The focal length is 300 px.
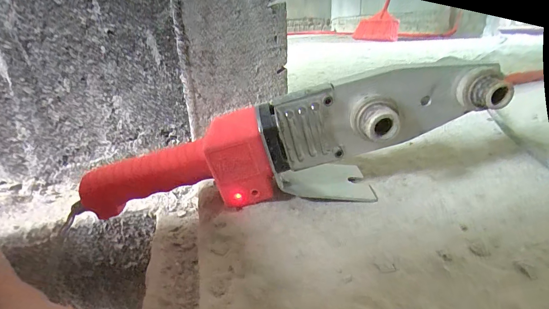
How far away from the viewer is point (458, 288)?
16.6 centimetres

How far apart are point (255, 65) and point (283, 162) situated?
0.133 m

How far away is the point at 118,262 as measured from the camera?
38.1 centimetres

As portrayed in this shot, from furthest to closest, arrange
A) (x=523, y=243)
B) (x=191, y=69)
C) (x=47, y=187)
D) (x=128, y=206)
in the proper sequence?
(x=47, y=187)
(x=128, y=206)
(x=191, y=69)
(x=523, y=243)

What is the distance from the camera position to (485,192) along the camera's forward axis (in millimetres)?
247

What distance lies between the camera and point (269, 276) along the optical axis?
0.595ft

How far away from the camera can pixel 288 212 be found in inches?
9.34

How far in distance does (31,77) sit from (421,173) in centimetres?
45.2

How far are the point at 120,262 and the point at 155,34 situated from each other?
0.945ft

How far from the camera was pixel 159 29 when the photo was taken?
375mm

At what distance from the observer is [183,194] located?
0.382 metres

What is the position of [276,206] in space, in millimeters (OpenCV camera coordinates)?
(2, 42, 245)

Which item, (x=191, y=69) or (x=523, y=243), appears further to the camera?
(x=191, y=69)

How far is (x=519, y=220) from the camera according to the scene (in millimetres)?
216

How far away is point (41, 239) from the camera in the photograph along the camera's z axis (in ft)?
1.136

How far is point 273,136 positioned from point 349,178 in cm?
9.0

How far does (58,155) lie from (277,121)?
1.120 feet

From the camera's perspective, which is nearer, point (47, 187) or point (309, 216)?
point (309, 216)

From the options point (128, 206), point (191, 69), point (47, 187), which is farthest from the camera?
point (47, 187)

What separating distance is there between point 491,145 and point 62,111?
0.514 m

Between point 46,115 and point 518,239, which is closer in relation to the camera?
point 518,239

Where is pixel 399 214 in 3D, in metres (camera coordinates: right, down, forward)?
(0.093, 0.045, 0.225)

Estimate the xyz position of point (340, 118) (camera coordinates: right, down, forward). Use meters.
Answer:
(0.052, -0.028, 0.237)
